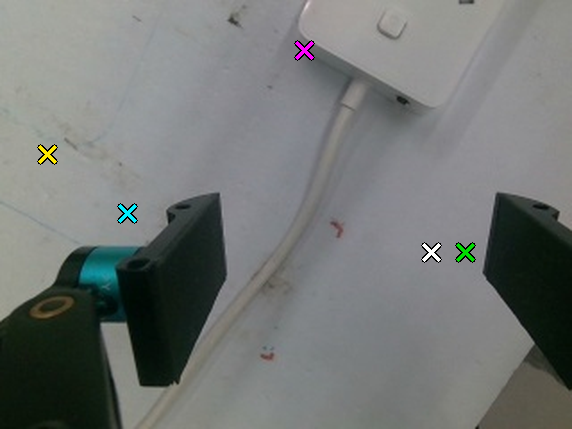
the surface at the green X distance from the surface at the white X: 2.1 centimeters
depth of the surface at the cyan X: 25.2 centimeters
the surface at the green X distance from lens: 22.7 centimeters
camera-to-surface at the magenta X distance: 22.3 centimeters
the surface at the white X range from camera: 22.9 centimeters
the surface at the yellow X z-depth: 25.4 centimeters
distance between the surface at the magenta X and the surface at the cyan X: 14.7 centimeters
